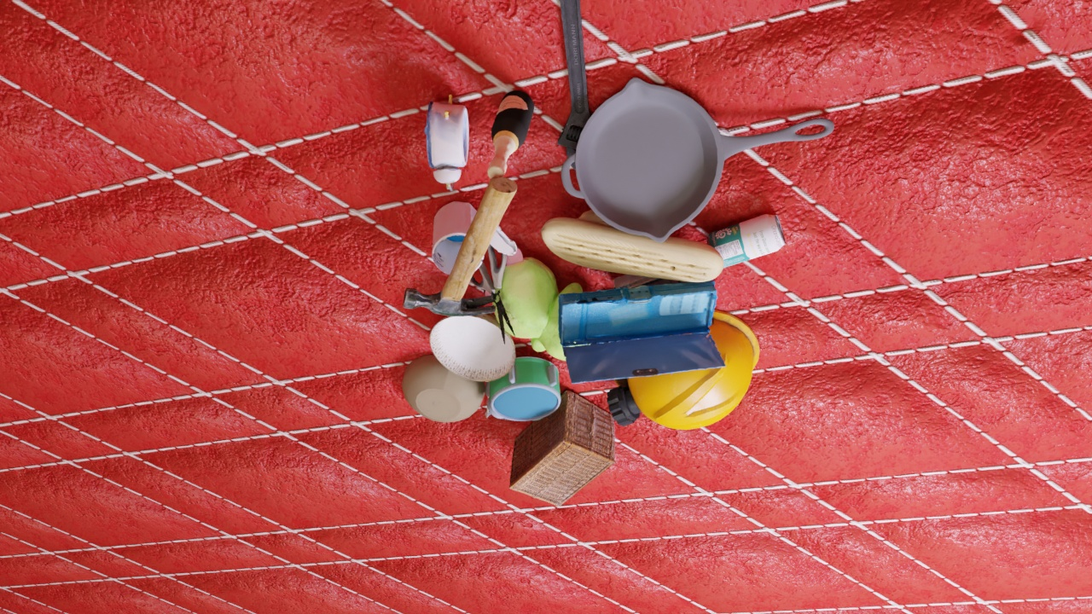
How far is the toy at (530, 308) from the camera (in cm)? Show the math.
Edges: (526, 258), (539, 352)
Physical span across the view ~ 14.8 cm
Span in pixels = sqrt((539 - 526)**2 + (352 - 258)**2) = 95 px
Focal length ~ 780 px
Depth = focal length * physical span / span in pixels = 780 * 14.8 / 95 = 121.5 cm
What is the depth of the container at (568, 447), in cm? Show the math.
Edges: (520, 492), (605, 410)
Physical span across the view ~ 21.5 cm
Span in pixels = sqrt((605 - 520)**2 + (492 - 410)**2) = 118 px
Depth = focal length * physical span / span in pixels = 780 * 21.5 / 118 = 142.1 cm
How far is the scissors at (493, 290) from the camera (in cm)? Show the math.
Edges: (492, 246), (500, 329)
Physical span across the view ~ 12.8 cm
Span in pixels = sqrt((500 - 492)**2 + (329 - 246)**2) = 83 px
Depth = focal length * physical span / span in pixels = 780 * 12.8 / 83 = 120.3 cm
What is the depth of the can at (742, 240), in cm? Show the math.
Edges: (708, 243), (779, 220)
Physical span across the view ~ 10.6 cm
Span in pixels = sqrt((779 - 708)**2 + (243 - 220)**2) = 75 px
Depth = focal length * physical span / span in pixels = 780 * 10.6 / 75 = 110.2 cm
